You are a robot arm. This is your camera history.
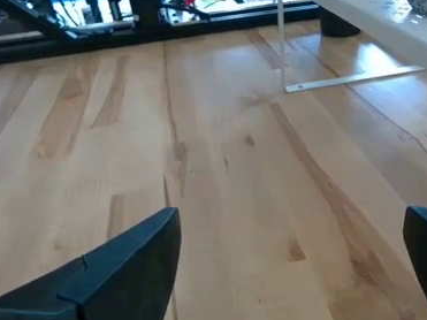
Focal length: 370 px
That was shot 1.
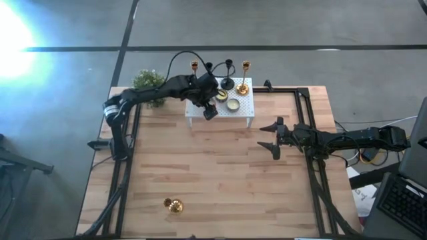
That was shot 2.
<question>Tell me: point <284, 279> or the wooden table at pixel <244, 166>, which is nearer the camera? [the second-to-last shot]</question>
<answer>Point <284, 279>, it seems.</answer>
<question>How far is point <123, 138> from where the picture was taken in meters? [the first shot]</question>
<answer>Around 0.393 meters.</answer>
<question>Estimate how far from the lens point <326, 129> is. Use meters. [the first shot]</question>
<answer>0.358 meters.</answer>
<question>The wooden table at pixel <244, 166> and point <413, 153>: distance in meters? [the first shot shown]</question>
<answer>Approximately 0.148 meters.</answer>
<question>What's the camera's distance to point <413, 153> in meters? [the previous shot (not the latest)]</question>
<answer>I'd say 0.307 meters.</answer>
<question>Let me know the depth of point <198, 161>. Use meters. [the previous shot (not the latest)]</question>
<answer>It's 0.343 meters away.</answer>
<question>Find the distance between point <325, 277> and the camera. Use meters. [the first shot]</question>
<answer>About 0.222 meters.</answer>
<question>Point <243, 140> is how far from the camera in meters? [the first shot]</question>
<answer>Somewhere near 0.362 meters.</answer>
